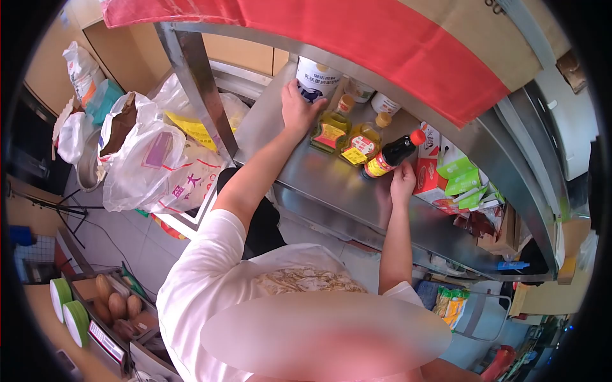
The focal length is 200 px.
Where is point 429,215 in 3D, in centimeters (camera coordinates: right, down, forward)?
(46.3, 11.0, 62.3)

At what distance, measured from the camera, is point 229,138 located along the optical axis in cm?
43.4

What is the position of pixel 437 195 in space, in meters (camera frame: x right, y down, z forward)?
(0.403, 0.030, 0.500)

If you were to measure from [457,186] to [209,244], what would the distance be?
602mm

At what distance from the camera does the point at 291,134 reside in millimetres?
469

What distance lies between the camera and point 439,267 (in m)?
0.98

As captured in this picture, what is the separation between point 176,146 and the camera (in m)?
0.46

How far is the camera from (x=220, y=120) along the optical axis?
1.148ft

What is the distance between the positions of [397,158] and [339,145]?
0.18 m

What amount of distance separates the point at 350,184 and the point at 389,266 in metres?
0.28

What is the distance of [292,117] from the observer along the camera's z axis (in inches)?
19.06

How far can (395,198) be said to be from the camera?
51.3 cm

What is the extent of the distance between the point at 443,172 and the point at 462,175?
6.5cm

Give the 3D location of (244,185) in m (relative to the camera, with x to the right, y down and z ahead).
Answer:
(-0.125, -0.001, 0.387)

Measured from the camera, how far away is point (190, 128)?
0.56 meters

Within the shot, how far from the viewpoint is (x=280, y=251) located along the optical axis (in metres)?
0.56
